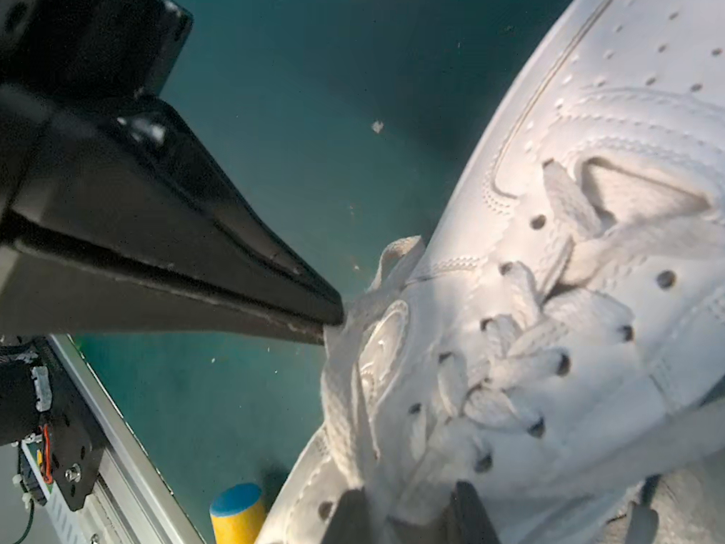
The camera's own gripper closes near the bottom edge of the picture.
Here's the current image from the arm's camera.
### Going 8 cm along the direction the fingers point: short of the shoe located at (703, 121) still?
1) No
2) Yes
1

### To line the hand up with the shoe located at (703, 121), how far left or right, and how far up or down?
1) 6.2 cm to the right and 6.3 cm down
2) 6.2 cm to the left and 6.3 cm down
3) 6.2 cm to the left and 6.3 cm up
4) 6.2 cm to the right and 6.3 cm up
4

